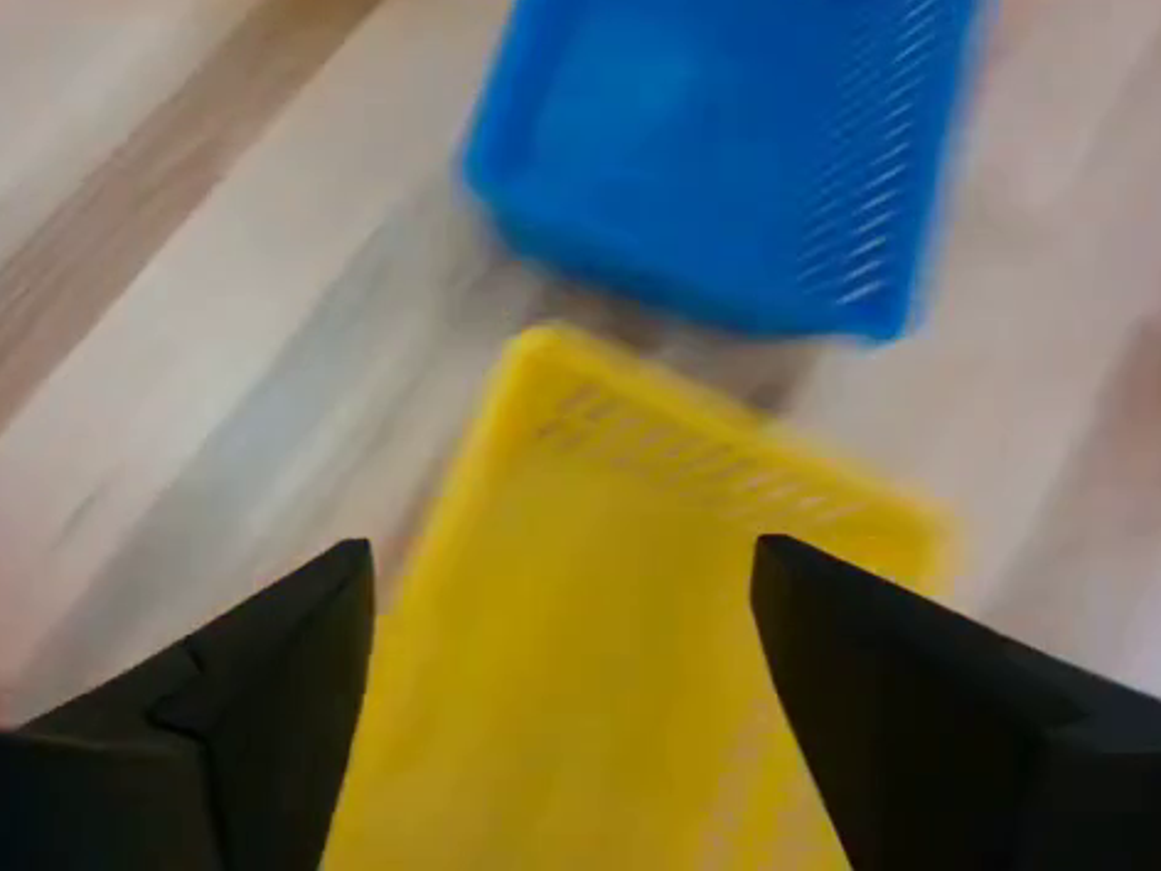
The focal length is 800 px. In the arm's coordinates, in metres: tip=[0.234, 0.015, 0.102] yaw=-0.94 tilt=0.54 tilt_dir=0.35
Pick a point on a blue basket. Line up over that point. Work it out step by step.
Blue basket: at (709, 148)
Going straight down, the gripper lands at: (461, 575)
Error right in the image ≈ 0.078 m
Error up in the image ≈ 0.130 m
Image right, in the arm's axes = (cos(yaw), sin(yaw)) = (cos(-0.94), sin(-0.94)) = (0.590, -0.808)
Image up, in the arm's axes = (-sin(yaw), cos(yaw)) = (0.808, 0.590)
Move = error right × image right + error up × image up = 0.078 × (0.590, -0.808) + 0.130 × (0.808, 0.590) = (0.151, 0.014) m
New position = tip + move = (0.234, 0.015) + (0.151, 0.014) = (0.385, 0.029) m
Length of the move = √(0.151² + 0.014²) = 0.152 m
Already lined up (within 0.02 m)? 0.152 ≥ 0.02, so no
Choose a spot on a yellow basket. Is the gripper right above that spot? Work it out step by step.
Yellow basket: at (571, 746)
Going straight down, the gripper lands at: (461, 575)
Error right in the image ≈ 0.031 m
Error up in the image ≈ -0.047 m
Image right, in the arm's axes = (cos(yaw), sin(yaw)) = (cos(-0.94), sin(-0.94)) = (0.590, -0.808)
Image up, in the arm's axes = (-sin(yaw), cos(yaw)) = (0.808, 0.590)
Move = error right × image right + error up × image up = 0.031 × (0.590, -0.808) + (-0.047) × (0.808, 0.590) = (-0.020, -0.053) m
New position = tip + move = (0.234, 0.015) + (-0.020, -0.053) = (0.214, -0.038) m
Length of the move = √((-0.020)² + (-0.053)²) = 0.057 m
Lined up (within 0.02 m)? 0.057 ≥ 0.02, so no
